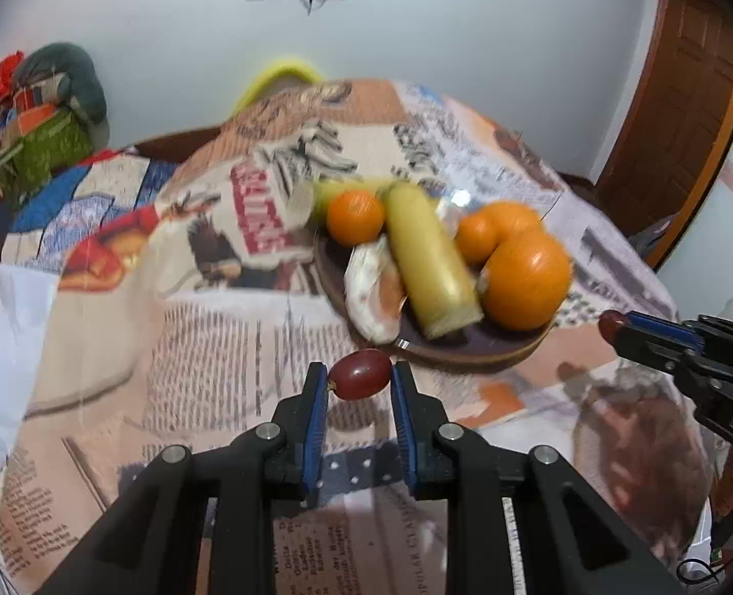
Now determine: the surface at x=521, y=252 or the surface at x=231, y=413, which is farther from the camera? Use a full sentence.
Of the surface at x=521, y=252 and the surface at x=231, y=413, the one sitting further away is the surface at x=521, y=252.
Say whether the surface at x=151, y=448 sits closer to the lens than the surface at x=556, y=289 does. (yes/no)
Yes
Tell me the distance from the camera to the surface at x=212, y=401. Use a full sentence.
The depth of the surface at x=212, y=401 is 14.1 cm.
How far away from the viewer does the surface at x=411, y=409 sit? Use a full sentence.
The camera's distance to the surface at x=411, y=409 comes out to 9.0 cm.
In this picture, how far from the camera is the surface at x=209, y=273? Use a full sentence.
The surface at x=209, y=273 appears at a camera distance of 19.1 cm.
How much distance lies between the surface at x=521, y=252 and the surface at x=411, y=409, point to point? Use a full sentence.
The Euclidean distance from the surface at x=521, y=252 to the surface at x=411, y=409 measures 12.6 cm.
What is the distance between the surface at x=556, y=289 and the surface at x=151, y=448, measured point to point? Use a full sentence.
Going straight from the surface at x=556, y=289 to the surface at x=151, y=448 covers 24.0 cm.
